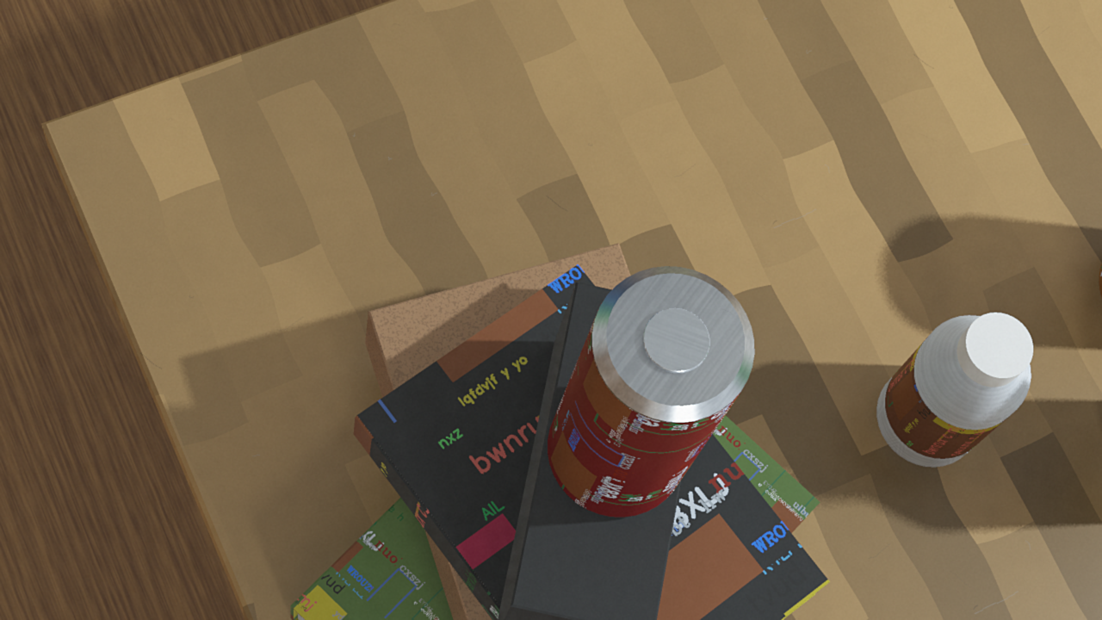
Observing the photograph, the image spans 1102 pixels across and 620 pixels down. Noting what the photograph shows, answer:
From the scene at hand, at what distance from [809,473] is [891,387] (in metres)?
0.056

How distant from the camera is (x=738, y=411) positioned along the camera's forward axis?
0.970 metres

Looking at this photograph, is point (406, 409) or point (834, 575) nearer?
point (406, 409)

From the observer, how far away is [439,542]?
847mm

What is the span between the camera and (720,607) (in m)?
0.834

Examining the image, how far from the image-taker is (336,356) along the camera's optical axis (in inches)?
37.62

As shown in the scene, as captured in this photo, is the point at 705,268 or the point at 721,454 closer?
the point at 721,454

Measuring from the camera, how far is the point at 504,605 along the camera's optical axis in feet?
2.588

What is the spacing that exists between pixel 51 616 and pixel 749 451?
884 mm

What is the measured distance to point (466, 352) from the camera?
0.858 metres

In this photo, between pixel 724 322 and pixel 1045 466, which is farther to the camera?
pixel 1045 466

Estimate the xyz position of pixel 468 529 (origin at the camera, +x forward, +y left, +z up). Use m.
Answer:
(0.833, 0.034, -0.090)

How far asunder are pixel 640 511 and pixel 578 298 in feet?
0.296

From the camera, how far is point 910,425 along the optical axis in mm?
940

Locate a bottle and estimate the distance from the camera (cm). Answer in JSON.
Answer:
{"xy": [956, 388], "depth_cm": 89.4}

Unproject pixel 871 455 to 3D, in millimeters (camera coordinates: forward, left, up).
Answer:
(970, -153, -70)

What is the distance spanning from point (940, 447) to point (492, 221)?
23.9 cm

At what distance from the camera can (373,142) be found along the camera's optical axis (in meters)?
0.995
